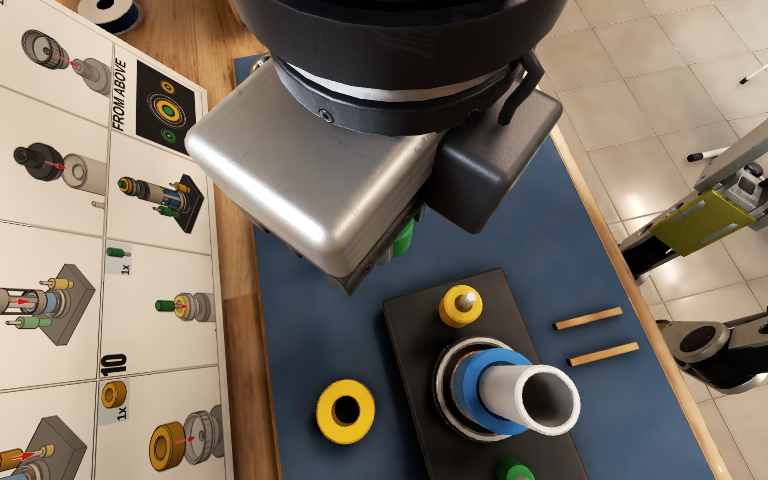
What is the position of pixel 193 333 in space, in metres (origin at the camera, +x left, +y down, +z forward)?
(0.159, 0.078, 0.293)

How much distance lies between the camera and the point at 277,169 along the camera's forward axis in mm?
76

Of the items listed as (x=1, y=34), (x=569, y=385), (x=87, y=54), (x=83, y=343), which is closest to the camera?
(x=569, y=385)

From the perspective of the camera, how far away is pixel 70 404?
213mm

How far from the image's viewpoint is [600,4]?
1652 millimetres

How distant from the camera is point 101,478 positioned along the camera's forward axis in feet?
0.697

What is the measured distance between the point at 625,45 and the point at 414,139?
2011 millimetres

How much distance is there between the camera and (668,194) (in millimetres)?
1310

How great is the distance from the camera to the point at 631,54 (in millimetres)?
1544

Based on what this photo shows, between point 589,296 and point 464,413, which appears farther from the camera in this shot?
point 589,296

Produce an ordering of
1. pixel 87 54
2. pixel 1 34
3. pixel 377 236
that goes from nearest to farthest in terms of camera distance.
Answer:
pixel 377 236 → pixel 1 34 → pixel 87 54

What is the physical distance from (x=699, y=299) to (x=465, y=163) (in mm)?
1516

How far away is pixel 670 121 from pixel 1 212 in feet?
6.227

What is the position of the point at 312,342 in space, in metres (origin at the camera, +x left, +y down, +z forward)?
(0.062, 0.089, 0.306)

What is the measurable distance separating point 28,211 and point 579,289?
0.423 m

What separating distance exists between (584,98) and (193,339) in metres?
1.680

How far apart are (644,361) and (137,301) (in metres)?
0.410

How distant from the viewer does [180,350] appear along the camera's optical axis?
27.9 centimetres

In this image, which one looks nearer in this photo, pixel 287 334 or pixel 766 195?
pixel 287 334

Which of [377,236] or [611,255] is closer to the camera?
[377,236]

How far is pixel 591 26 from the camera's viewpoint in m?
1.606

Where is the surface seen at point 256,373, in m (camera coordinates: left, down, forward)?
(0.112, 0.118, 0.310)

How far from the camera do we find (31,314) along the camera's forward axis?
213 mm
